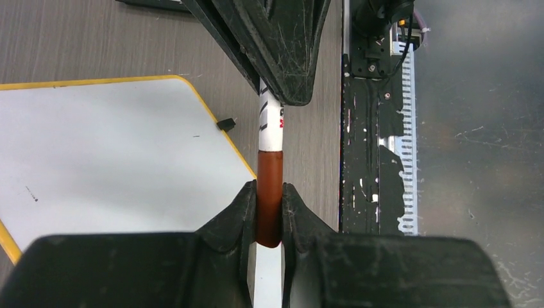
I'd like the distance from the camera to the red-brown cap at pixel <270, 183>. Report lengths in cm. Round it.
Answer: Roughly 12 cm.
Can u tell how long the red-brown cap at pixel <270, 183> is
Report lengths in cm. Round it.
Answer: Roughly 4 cm.
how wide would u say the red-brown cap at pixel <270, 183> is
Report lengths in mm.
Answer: Roughly 10 mm.
